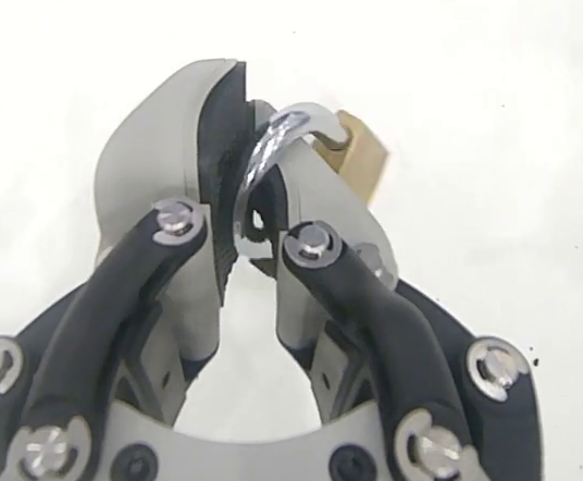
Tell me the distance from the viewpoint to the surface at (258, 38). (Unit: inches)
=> Maybe 6.4 in.
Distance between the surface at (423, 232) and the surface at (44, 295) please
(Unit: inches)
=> Estimated: 5.0 in.
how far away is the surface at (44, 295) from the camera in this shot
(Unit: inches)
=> It's about 6.7 in away.
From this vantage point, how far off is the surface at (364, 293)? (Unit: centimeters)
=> I'd estimate 8.1 cm.
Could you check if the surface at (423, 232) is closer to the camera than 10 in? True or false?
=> true
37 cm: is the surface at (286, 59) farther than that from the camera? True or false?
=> false
